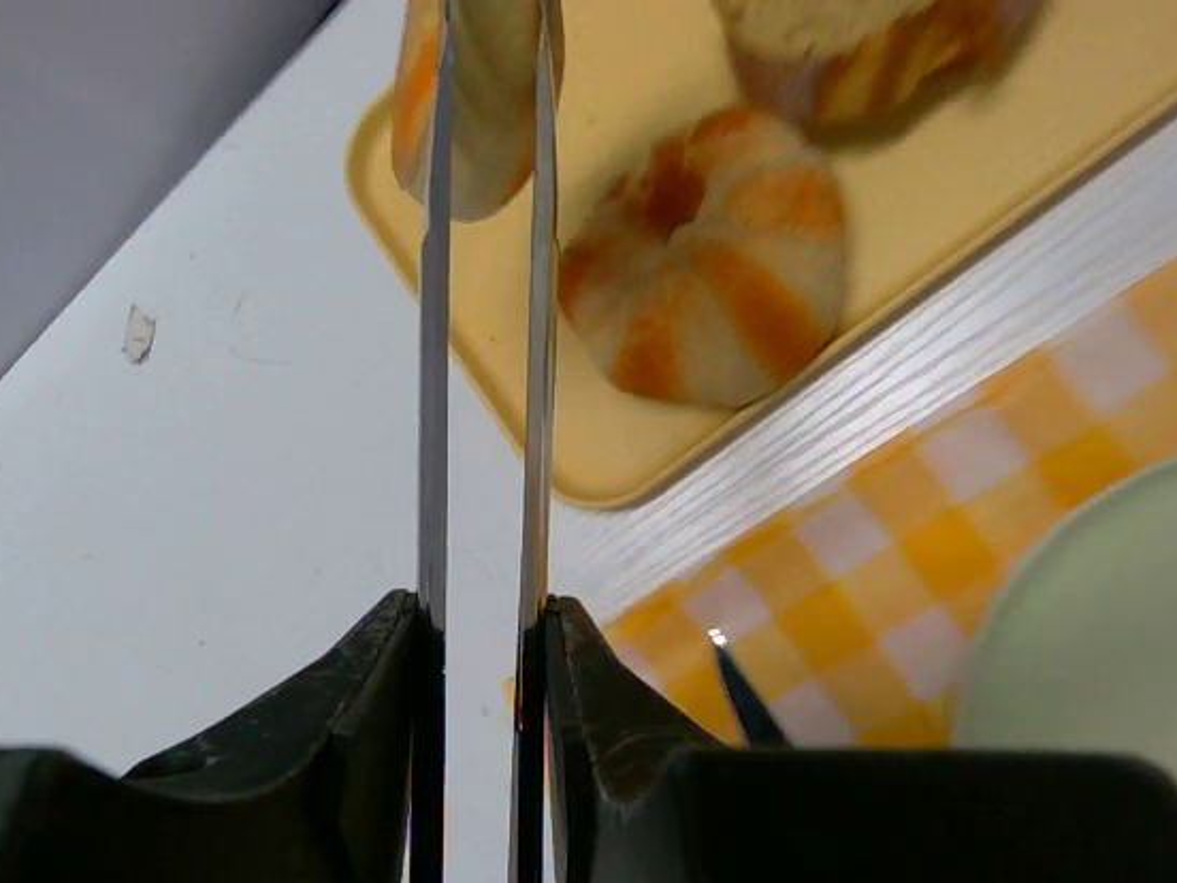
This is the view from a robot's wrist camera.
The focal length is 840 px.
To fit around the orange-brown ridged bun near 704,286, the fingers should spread 4.0 in.
